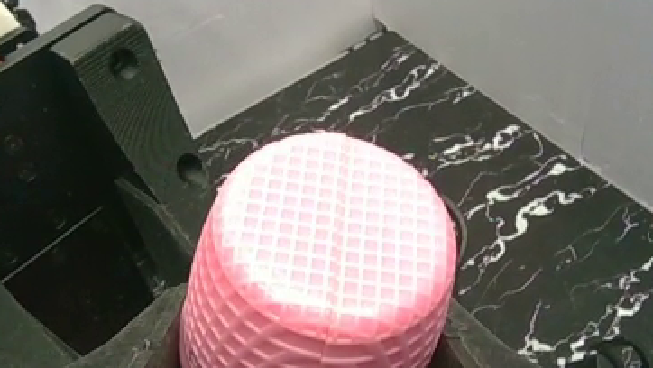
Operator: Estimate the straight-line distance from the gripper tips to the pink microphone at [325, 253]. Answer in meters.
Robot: 0.046 meters.
